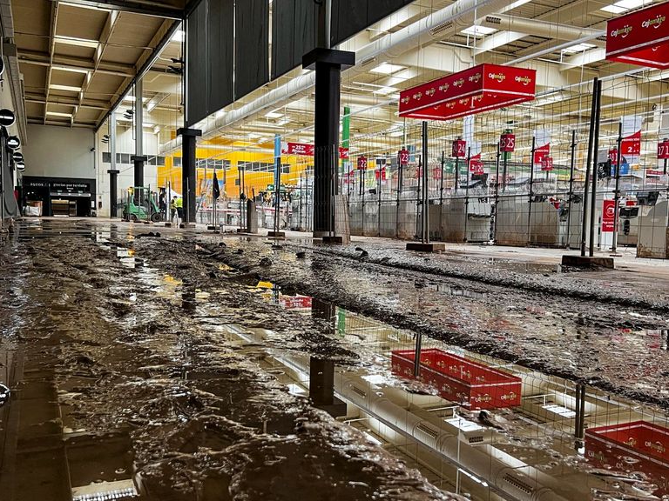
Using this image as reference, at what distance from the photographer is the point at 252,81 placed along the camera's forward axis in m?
14.4

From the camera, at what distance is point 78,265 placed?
14.3 feet

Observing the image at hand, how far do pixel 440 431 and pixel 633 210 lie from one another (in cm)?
1526

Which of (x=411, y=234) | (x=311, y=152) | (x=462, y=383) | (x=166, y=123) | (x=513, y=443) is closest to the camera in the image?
(x=513, y=443)

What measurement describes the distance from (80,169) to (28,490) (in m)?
40.6

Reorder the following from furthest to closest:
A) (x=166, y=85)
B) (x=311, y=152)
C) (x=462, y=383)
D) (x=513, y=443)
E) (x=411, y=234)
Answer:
(x=166, y=85) → (x=311, y=152) → (x=411, y=234) → (x=462, y=383) → (x=513, y=443)

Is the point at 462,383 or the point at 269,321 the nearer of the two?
the point at 462,383

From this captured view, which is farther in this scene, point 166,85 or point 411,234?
point 166,85

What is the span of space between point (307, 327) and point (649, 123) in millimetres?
23480

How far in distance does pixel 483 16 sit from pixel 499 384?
9743 millimetres

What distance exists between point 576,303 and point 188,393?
2.44m

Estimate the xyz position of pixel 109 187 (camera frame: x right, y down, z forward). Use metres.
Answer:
(-14.78, -4.15, 39.15)

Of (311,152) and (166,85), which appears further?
(166,85)

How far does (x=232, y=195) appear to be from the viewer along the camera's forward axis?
110 feet

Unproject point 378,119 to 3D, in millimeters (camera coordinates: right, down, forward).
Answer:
(1940, -5766, 26001)

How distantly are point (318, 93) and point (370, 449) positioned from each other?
1021 centimetres

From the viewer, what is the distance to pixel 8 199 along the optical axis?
66.0ft

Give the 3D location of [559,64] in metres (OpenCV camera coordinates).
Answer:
(6.75, -5.57, 17.62)

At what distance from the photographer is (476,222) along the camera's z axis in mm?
12845

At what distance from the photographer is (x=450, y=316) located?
8.17 ft

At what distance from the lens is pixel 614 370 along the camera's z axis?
1.66 m

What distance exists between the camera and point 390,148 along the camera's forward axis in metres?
27.2

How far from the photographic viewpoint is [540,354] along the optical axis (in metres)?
1.83
